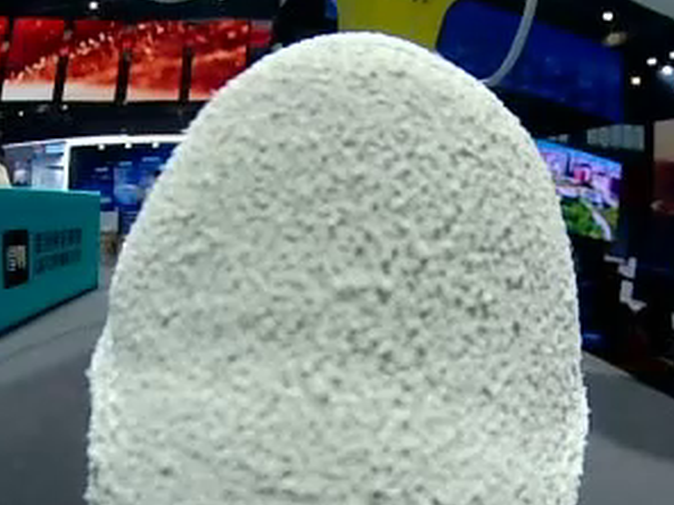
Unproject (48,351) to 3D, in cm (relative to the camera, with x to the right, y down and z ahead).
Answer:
(-23.4, 7.0, 33.7)

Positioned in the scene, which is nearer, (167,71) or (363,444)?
(363,444)

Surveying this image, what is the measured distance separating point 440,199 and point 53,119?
19.043ft

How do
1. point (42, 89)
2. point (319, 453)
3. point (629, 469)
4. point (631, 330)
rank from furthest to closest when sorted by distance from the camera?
point (42, 89)
point (631, 330)
point (629, 469)
point (319, 453)

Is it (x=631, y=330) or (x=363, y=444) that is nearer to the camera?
(x=363, y=444)

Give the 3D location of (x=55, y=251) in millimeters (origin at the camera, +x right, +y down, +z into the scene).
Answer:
(-328, -16, 501)

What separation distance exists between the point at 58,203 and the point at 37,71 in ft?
18.124

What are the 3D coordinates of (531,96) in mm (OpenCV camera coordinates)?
(1217, -1046, 2802)

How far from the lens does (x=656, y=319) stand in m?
3.285

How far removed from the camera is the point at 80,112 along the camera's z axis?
4.735 meters

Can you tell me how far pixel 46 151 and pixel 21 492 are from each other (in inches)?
220.50

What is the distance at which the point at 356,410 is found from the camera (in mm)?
47

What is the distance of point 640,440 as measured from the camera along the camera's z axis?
251 mm

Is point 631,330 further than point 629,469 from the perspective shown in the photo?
Yes

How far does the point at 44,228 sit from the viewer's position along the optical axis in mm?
467

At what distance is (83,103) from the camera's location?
4737mm

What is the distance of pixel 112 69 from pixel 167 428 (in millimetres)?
5778

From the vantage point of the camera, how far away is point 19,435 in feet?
0.642

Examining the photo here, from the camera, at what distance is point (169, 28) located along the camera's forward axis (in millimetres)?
4910

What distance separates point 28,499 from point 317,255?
18.0 cm

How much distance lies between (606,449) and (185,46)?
18.594 ft

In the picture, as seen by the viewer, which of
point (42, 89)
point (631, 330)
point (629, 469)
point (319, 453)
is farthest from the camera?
point (42, 89)

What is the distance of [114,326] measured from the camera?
54 mm
